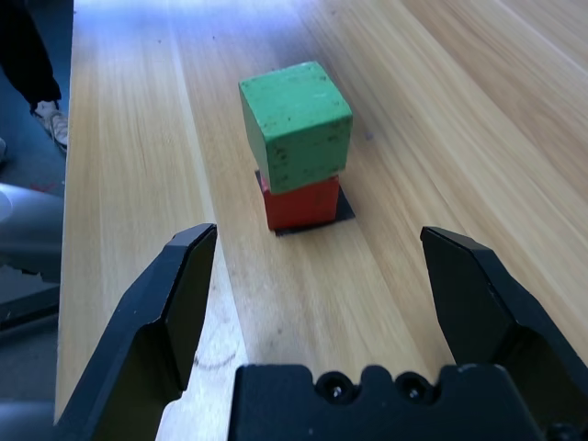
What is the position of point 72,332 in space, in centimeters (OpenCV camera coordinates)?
(-11.2, 5.8, 18.7)

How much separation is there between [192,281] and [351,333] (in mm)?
106

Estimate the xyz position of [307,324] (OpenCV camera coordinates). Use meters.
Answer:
(0.010, 0.053, 0.184)

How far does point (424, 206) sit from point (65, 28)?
212.6 cm

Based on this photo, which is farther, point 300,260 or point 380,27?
point 380,27

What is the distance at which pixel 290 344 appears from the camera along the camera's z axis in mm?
179

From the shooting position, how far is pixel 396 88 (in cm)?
28.1

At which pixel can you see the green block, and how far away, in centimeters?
(296, 129), 14.8 centimeters

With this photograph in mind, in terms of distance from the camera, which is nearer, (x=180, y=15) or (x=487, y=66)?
(x=487, y=66)

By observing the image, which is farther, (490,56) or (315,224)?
(490,56)

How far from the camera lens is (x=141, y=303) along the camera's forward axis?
0.270 feet

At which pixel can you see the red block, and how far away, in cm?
(303,205), 20.0 cm

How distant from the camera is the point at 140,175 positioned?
0.807 feet

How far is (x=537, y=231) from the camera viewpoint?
20.6cm

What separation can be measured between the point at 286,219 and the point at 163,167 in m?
0.10

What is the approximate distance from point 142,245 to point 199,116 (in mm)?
114

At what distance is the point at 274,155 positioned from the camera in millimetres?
155

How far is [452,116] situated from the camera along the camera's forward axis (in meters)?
0.26

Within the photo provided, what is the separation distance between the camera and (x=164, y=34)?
13.40 inches
